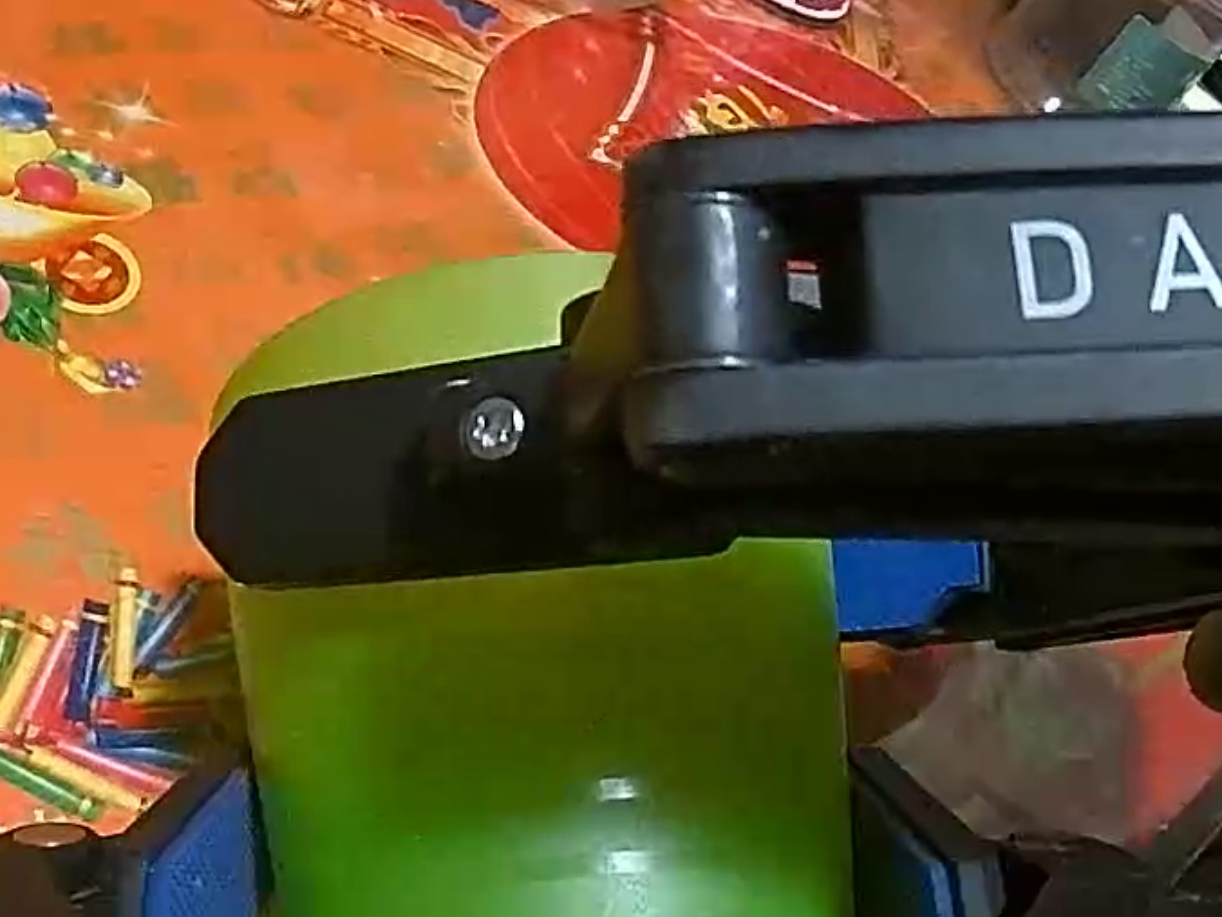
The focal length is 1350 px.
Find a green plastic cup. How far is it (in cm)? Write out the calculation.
Position in the image: (550, 805)
Endpoints: (274, 868), (846, 819)
Size in pixels = sqrt((846 - 274)**2 + (868 - 819)**2) = 574 px
Actual size ~ 5.6 cm
Depth = focal length * actual size / size in pixels = 1350 * 5.6 / 574 = 13.2 cm
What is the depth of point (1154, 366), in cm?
6.6
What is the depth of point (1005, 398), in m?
0.066
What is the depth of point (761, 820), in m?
0.122
